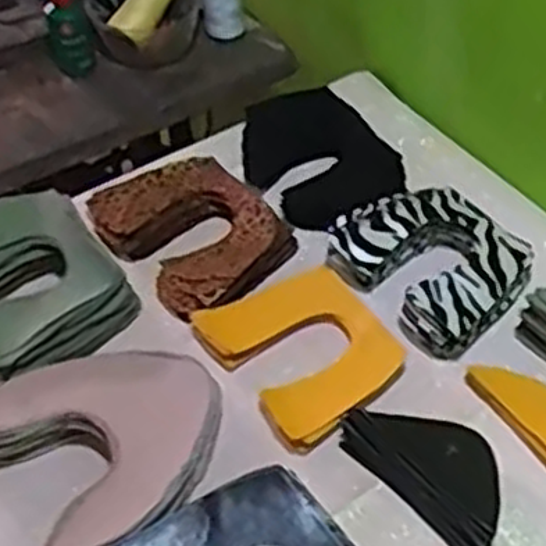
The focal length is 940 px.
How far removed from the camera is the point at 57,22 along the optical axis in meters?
1.06

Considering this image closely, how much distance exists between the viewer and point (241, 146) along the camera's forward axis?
38.37 inches

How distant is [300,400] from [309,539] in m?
0.13

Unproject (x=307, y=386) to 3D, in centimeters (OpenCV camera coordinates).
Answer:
(2.8, 9.2, 75.5)

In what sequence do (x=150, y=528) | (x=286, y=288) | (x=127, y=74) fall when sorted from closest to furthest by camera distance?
(x=150, y=528)
(x=286, y=288)
(x=127, y=74)

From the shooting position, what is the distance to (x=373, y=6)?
1071 millimetres

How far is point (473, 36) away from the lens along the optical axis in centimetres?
93.2

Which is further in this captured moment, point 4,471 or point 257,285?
point 257,285

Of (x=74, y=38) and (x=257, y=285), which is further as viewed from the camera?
(x=74, y=38)

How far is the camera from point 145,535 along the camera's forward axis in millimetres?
650

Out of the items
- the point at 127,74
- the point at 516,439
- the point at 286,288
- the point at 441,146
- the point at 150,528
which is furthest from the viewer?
the point at 127,74

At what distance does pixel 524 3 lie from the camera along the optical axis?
821 millimetres

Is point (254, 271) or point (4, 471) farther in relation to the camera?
point (254, 271)

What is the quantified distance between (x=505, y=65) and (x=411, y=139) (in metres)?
0.14

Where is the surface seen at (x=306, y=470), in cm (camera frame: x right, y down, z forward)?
(2.6, 15.2, 71.8)

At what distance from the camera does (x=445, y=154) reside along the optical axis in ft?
3.23

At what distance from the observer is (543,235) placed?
945 mm

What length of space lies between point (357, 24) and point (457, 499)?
0.63m

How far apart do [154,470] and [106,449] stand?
0.07 m

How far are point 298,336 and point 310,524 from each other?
19.8 cm

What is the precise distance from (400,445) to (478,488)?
0.07 m

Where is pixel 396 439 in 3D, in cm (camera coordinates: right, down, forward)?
(9.5, 12.9, 71.3)

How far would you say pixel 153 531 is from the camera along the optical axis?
25.73 inches
